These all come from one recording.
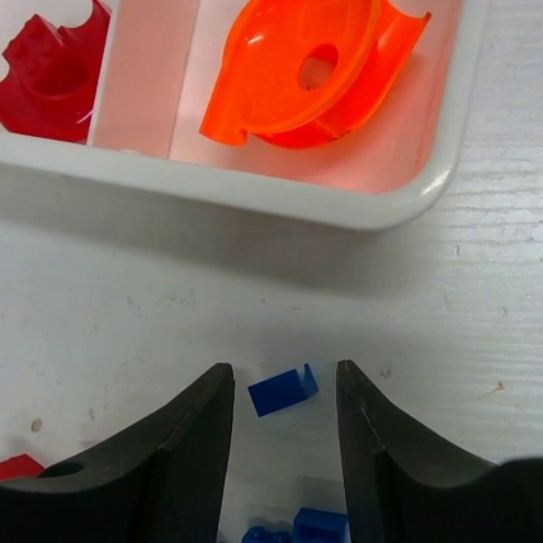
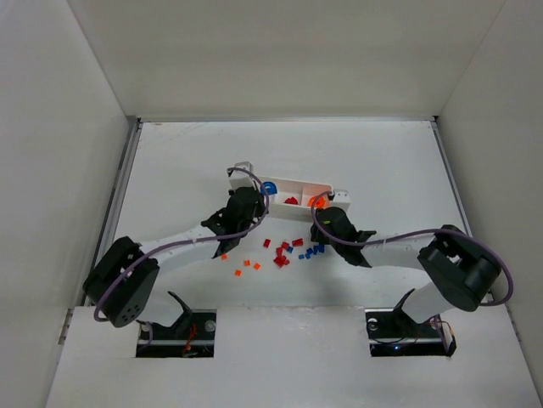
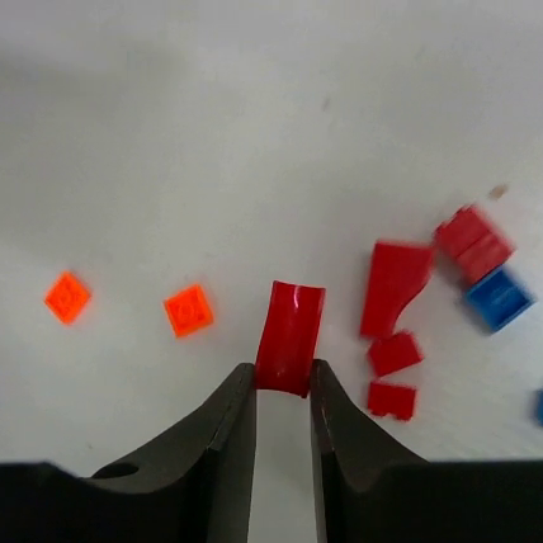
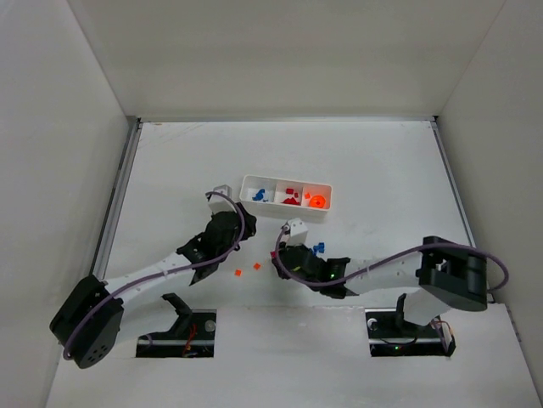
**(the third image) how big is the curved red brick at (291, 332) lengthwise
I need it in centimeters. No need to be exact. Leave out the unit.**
3

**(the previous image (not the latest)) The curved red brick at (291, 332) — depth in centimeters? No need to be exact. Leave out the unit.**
15

